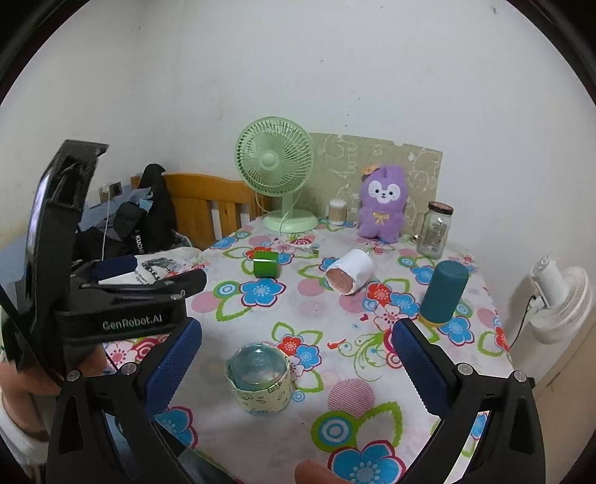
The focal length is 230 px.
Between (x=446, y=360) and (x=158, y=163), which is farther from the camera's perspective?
(x=158, y=163)

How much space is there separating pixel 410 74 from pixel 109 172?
190.2 cm

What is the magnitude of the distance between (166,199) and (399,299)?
1038 mm

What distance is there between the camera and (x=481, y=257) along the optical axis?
594mm

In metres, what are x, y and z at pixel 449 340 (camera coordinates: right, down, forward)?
(0.254, 0.143, 0.302)

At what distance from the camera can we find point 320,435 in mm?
193

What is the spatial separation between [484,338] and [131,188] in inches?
66.40

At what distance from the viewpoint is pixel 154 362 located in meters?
0.07

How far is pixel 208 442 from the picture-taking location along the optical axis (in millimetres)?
174

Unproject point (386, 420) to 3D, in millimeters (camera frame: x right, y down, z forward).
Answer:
(106, 196, 203)

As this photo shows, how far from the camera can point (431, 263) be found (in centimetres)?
52.7

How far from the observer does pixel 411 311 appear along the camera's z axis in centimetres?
37.1

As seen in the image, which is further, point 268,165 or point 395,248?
point 395,248

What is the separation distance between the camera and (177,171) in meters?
0.96

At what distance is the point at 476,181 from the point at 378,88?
41.1 centimetres

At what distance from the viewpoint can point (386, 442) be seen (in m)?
0.18

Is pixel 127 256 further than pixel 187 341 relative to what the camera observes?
Yes

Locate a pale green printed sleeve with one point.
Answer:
(266, 400)
